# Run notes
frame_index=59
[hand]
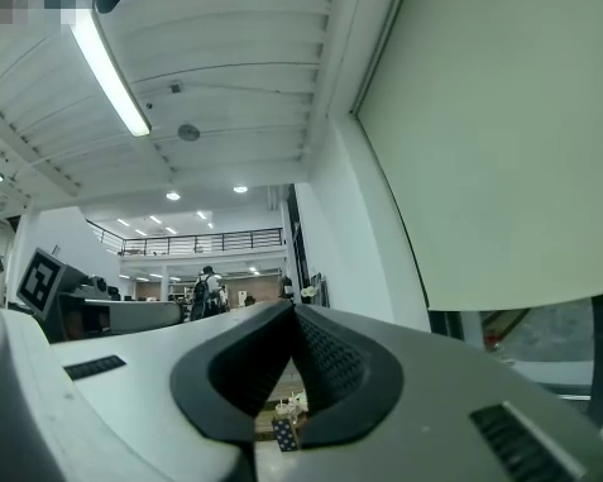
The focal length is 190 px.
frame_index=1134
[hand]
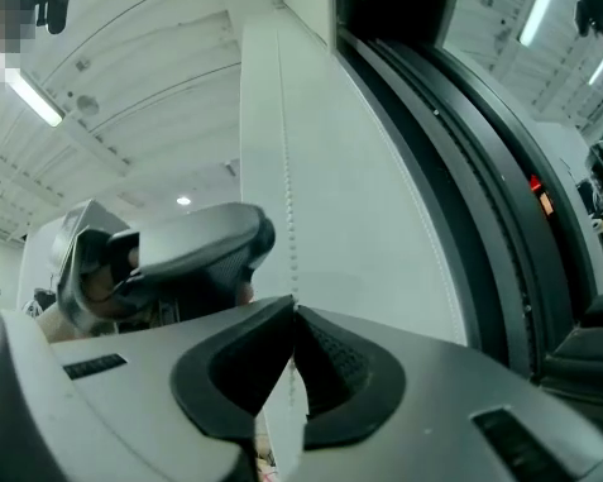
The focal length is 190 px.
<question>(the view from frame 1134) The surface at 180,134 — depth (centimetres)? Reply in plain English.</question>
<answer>The distance between the lens and the surface at 180,134 is 136.8 centimeters.</answer>
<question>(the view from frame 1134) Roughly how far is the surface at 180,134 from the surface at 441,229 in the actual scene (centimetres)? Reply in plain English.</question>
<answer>The segment joining the surface at 180,134 and the surface at 441,229 has a length of 195.5 centimeters.</answer>
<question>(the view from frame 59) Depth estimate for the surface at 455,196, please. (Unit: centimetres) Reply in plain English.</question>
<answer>In camera coordinates, the surface at 455,196 has a depth of 66.2 centimeters.</answer>
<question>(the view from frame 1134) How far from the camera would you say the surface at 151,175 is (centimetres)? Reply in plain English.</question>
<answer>The surface at 151,175 appears at a camera distance of 154.9 centimeters.</answer>
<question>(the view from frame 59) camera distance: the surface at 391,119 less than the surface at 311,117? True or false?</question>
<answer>true</answer>
